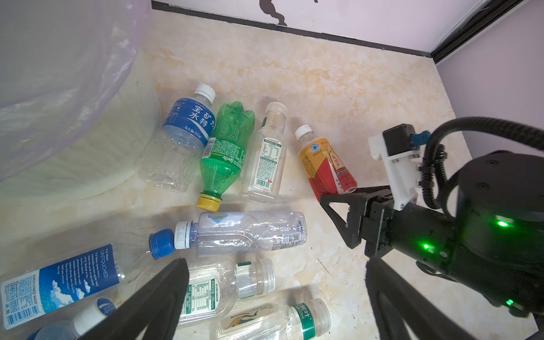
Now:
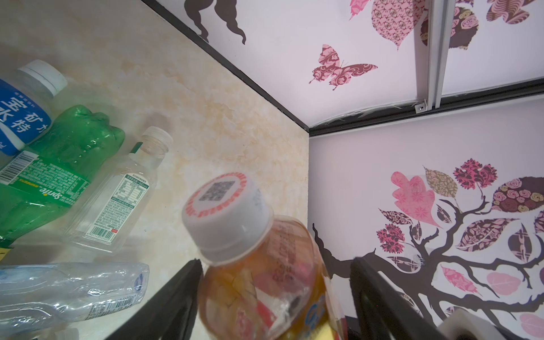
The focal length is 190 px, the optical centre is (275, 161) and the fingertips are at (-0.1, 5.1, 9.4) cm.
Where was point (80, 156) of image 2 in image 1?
[234, 132]
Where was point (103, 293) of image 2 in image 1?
[278, 229]
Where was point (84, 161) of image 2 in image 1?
[237, 135]
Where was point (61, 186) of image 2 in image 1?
[231, 153]
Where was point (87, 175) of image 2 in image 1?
[242, 145]
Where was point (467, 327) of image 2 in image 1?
out of view
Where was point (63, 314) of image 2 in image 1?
[258, 241]
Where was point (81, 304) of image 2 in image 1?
[266, 235]
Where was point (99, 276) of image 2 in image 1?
[272, 217]
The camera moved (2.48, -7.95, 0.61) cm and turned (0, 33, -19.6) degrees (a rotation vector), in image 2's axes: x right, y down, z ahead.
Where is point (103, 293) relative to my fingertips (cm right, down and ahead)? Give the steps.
In image 1: (278, 229)
Lens distortion: small
Without the rotation = (278, 229) rotated by (0, -33, 19.6) degrees = (127, 219)
Parallax in y = 219 - 293 = -74 px
Pixels from centre = 219 - 161 = 58 px
Depth = (focal length × move down - pixels from centre × move ahead) / parallax = (190 × (-7.95) - 58 × 0.61) / (-74) = (-1510.5 - 35.38) / (-74) = -1545.88 / (-74) = 20.9 cm
Right of the camera ≈ -18.9 cm
Down from the camera ≈ 13.6 cm
From the fingertips = (right, down, depth) - fingertips = (-18.9, 13.6, 20.9) - (-0.1, 5.1, 9.4) = (-18.8, 8.5, 11.5) cm
Is that point where the fingertips would close? no
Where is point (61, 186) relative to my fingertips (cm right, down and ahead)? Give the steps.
In image 1: (231, 153)
Lens distortion: small
Without the rotation = (231, 153) rotated by (0, -33, 19.6) degrees = (90, 106)
Parallax in y = 106 - 186 = -80 px
Pixels from centre = 106 - 161 = -55 px
Depth = (focal length × move down - pixels from centre × move ahead) / parallax = (190 × (-7.95) - (-55) × 0.61) / (-80) = (-1510.5 - (-33.55)) / (-80) = -1476.95 / (-80) = 18.5 cm
Right of the camera ≈ -20.8 cm
Down from the camera ≈ 2.2 cm
From the fingertips = (right, down, depth) - fingertips = (-20.8, 2.2, 18.5) - (-0.1, 5.1, 9.4) = (-20.7, -2.9, 9.1) cm
Is that point where the fingertips would close? no
